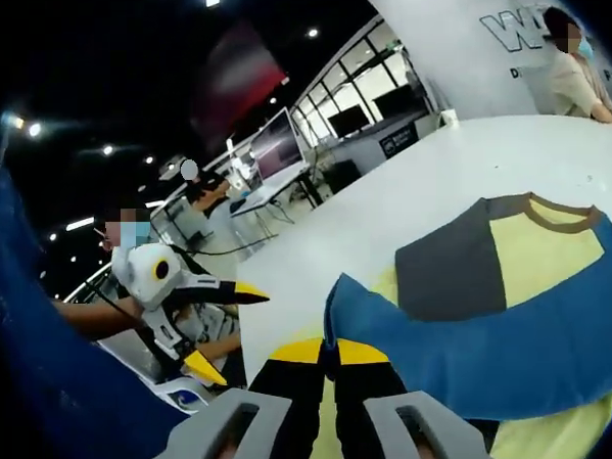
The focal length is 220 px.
[request] I want to know how far pixel (169, 212) is from the camera. Measure in m. Roughly is fine.
[reply] 5.1m
[request] I want to know how far pixel (425, 157) is from the camera. Measure in m. Roughly is fine.
[reply] 0.6m
[request] I want to know how far pixel (361, 108) is from the camera. Measure in m. Roughly is fine.
[reply] 2.7m
